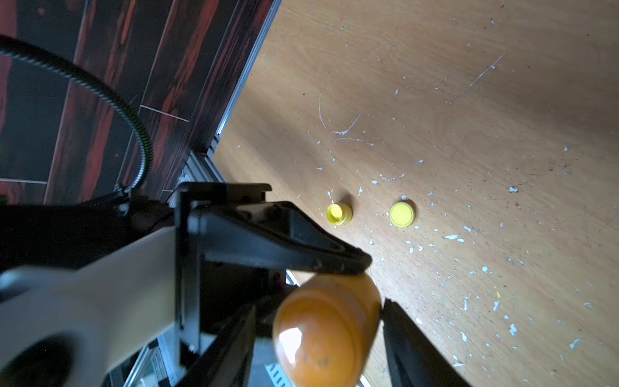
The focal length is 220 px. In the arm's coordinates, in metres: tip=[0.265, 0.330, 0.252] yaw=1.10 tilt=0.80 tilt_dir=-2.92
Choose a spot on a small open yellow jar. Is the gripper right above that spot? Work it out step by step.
Small open yellow jar: at (338, 213)
Going straight down, the gripper lands at: (314, 315)
Error right in the picture: about -0.099 m (measured parallel to the ground, though from here the point appears right of the landing spot)
Error up in the picture: about 0.049 m
Picture right, in the arm's axes = (cos(yaw), sin(yaw)) = (cos(1.10), sin(1.10)) = (0.454, 0.891)
Picture up, in the arm's axes = (-sin(yaw), cos(yaw)) = (-0.891, 0.454)
Move = error right * picture right + error up * picture up = -0.099 * (0.454, 0.891) + 0.049 * (-0.891, 0.454) = (-0.089, -0.066) m
Target = tip + move = (0.265, 0.330) + (-0.089, -0.066) = (0.176, 0.264) m
Distance to move = sqrt((-0.089)^2 + (-0.066)^2) = 0.111 m
Lined up (within 0.02 m)? 0.111 >= 0.02, so no
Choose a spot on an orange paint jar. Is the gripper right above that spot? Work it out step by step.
Orange paint jar: at (326, 332)
Going straight down, the gripper lands at: (314, 315)
Error right in the picture: about 0.017 m
Error up in the picture: about 0.004 m
Picture right, in the arm's axes = (cos(yaw), sin(yaw)) = (cos(1.10), sin(1.10)) = (0.454, 0.891)
Picture up, in the arm's axes = (-sin(yaw), cos(yaw)) = (-0.891, 0.454)
Move = error right * picture right + error up * picture up = 0.017 * (0.454, 0.891) + 0.004 * (-0.891, 0.454) = (0.004, 0.017) m
Target = tip + move = (0.265, 0.330) + (0.004, 0.017) = (0.269, 0.347) m
Distance to move = sqrt(0.004^2 + 0.017^2) = 0.017 m
Lined up (within 0.02 m)? 0.017 < 0.02, so yes
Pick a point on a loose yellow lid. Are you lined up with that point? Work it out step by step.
Loose yellow lid: at (401, 214)
Going straight down, the gripper lands at: (314, 315)
Error right in the picture: about -0.011 m (measured parallel to the ground, though from here the point appears right of the landing spot)
Error up in the picture: about 0.047 m
Picture right, in the arm's axes = (cos(yaw), sin(yaw)) = (cos(1.10), sin(1.10)) = (0.454, 0.891)
Picture up, in the arm's axes = (-sin(yaw), cos(yaw)) = (-0.891, 0.454)
Move = error right * picture right + error up * picture up = -0.011 * (0.454, 0.891) + 0.047 * (-0.891, 0.454) = (-0.047, 0.012) m
Target = tip + move = (0.265, 0.330) + (-0.047, 0.012) = (0.218, 0.342) m
Distance to move = sqrt((-0.047)^2 + 0.012^2) = 0.049 m
Lined up (within 0.02 m)? 0.049 >= 0.02, so no
